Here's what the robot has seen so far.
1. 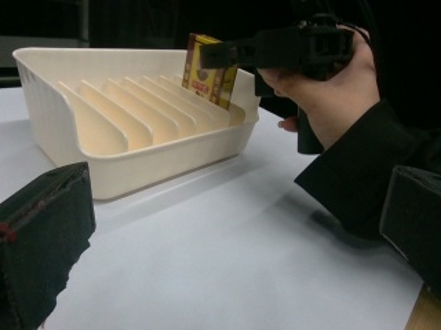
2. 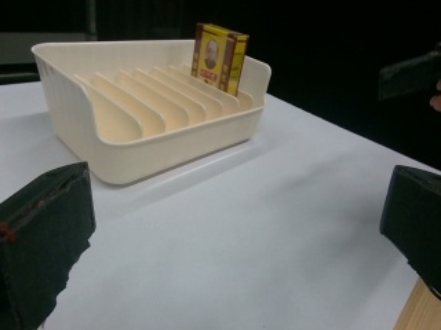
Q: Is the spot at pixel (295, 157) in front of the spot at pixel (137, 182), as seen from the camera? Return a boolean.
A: false
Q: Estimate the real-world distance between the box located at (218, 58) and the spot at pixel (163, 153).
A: 13.7 centimeters
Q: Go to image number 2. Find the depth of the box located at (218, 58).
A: 33.9 centimeters
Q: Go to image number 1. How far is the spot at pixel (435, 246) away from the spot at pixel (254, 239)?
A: 19.1 centimeters
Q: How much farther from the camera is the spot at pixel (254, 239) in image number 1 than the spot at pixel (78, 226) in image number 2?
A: 17.9 centimeters
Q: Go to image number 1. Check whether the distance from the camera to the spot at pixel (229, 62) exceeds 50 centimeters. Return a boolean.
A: false
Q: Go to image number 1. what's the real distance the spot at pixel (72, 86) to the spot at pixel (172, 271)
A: 21.9 centimeters
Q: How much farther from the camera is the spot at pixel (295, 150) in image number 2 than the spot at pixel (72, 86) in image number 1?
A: 9.3 centimeters
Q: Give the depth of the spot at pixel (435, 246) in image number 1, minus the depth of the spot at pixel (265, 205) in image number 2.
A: -21.6 centimeters
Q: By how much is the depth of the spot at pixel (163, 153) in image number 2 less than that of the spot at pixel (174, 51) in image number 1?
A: 11.5 centimeters
